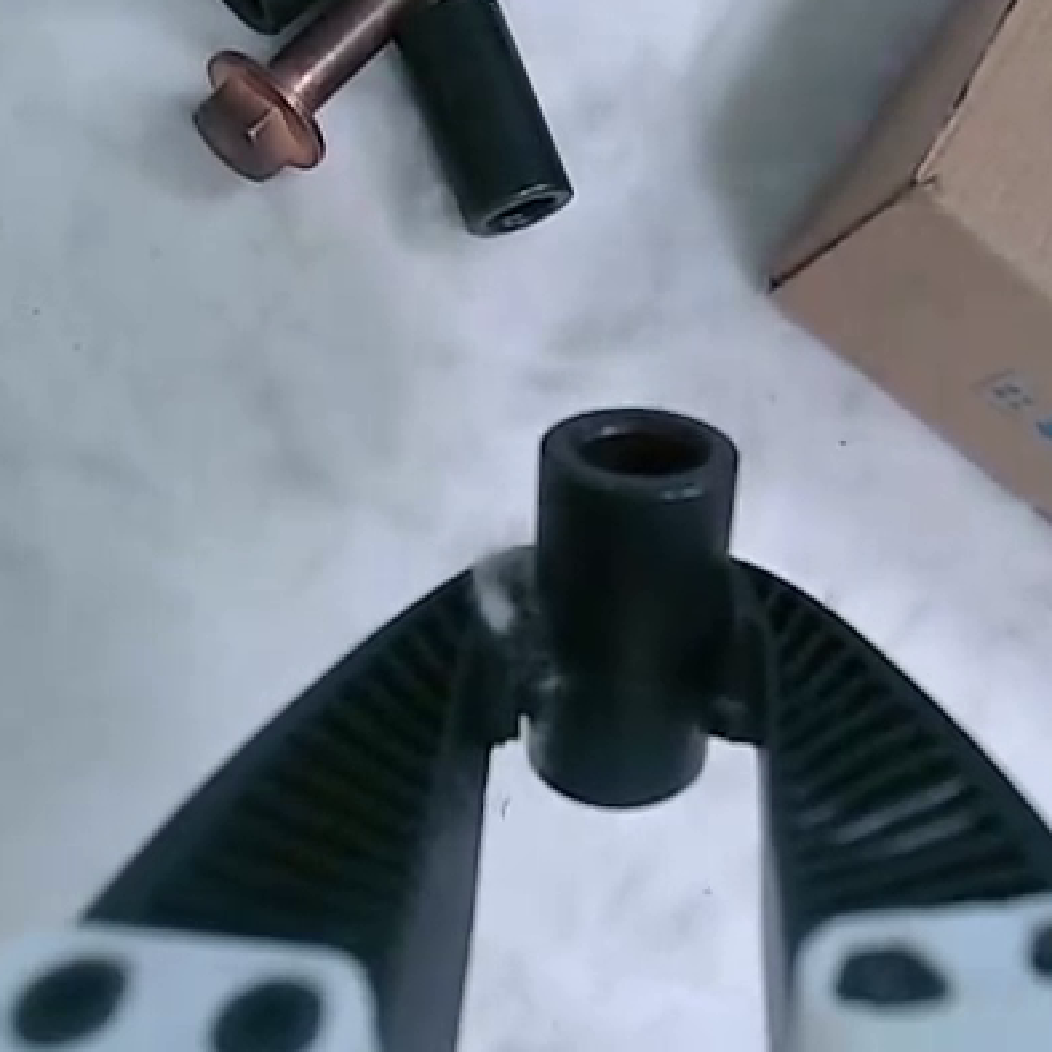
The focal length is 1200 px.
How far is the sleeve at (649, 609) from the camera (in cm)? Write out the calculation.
Real span: about 1.9 cm
Edge pixels: (537, 602), (734, 615)
Span in the image = sqrt((734 - 537)^2 + (615 - 602)^2) = 197 px
Distance from the camera = focal length * real span / span in the image = 1200 * 1.9 / 197 = 11.6 cm
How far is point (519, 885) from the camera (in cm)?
17.1
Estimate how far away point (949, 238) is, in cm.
16.2
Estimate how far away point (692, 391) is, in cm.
19.6
